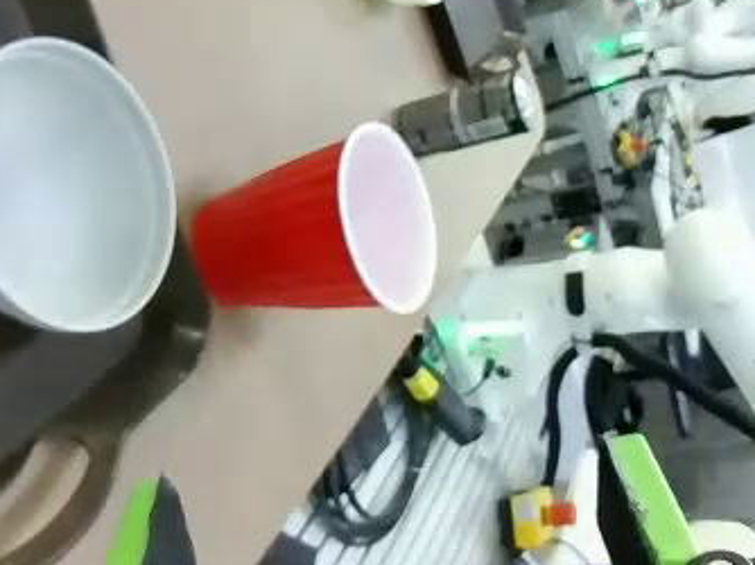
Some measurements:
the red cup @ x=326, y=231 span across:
8 centimetres
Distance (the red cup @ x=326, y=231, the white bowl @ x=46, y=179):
13 centimetres
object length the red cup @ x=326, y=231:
13 centimetres
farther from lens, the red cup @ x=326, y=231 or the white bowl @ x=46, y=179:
The red cup
